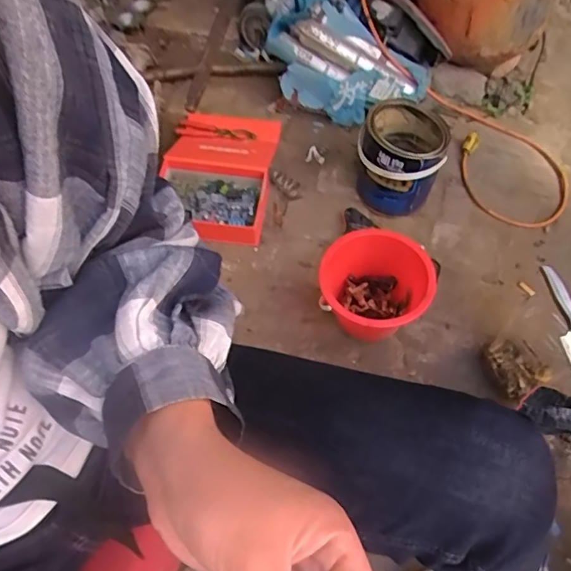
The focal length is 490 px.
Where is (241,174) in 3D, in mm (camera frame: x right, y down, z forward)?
(-85, -220, 1056)

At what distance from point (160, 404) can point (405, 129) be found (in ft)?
2.999

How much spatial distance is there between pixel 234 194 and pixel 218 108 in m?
0.308

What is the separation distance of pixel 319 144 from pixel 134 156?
35.37 inches

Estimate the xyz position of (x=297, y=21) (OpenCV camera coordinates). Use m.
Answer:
(0.032, -0.554, 1.134)

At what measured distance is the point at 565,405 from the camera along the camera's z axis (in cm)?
59.7

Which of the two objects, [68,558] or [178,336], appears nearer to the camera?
[178,336]

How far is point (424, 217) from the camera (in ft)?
3.313

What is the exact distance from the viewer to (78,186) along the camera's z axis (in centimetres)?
28.1

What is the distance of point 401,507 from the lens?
299 millimetres

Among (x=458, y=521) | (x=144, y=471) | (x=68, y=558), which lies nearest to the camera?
(x=144, y=471)

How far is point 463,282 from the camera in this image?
92.7 cm

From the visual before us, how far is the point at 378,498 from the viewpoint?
0.997 feet

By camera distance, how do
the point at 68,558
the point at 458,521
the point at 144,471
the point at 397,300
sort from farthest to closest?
the point at 397,300, the point at 68,558, the point at 458,521, the point at 144,471

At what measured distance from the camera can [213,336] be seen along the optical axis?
1.044 ft

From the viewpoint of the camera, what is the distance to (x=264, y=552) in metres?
0.198

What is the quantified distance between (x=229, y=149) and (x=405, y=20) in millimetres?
461

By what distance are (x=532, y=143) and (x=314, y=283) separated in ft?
2.036

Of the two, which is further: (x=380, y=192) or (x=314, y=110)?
(x=314, y=110)

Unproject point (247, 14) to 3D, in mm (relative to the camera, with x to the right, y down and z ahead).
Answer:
(-85, -641, 1293)

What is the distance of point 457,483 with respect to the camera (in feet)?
0.930

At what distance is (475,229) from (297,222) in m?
0.361

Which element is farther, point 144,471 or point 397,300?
point 397,300
